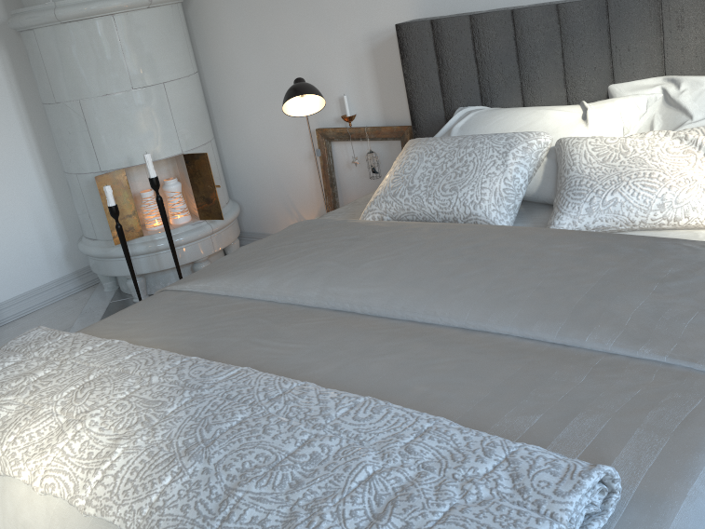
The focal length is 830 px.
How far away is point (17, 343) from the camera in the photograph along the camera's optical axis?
191 centimetres

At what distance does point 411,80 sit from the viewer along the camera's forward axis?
3100mm

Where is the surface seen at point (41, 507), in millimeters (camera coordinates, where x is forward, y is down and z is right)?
(1412, 406, -520)

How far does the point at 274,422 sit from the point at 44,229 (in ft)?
10.3

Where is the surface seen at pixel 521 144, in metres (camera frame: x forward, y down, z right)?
(2.29, -0.33, 0.47)

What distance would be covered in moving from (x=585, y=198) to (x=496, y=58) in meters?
0.97

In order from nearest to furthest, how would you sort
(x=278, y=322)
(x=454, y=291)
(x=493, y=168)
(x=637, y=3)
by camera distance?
(x=454, y=291), (x=278, y=322), (x=493, y=168), (x=637, y=3)

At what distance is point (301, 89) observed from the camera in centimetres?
286

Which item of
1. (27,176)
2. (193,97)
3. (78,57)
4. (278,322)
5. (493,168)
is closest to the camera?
(278,322)

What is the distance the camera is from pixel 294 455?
1211 mm

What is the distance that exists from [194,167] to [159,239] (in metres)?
0.36

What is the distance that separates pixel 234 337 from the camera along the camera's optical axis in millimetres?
1802

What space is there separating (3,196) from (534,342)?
314 cm

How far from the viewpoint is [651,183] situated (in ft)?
6.45

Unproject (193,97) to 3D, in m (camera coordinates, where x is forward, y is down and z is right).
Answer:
(3.77, -0.76, -0.72)

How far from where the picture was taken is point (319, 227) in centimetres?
241

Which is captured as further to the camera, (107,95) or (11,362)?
(107,95)

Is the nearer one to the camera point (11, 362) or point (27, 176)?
point (11, 362)

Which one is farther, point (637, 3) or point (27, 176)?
point (27, 176)

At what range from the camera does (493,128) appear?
2.66 metres

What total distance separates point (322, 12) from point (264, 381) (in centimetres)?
238

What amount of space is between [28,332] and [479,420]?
3.80 ft

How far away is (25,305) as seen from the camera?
4.03m
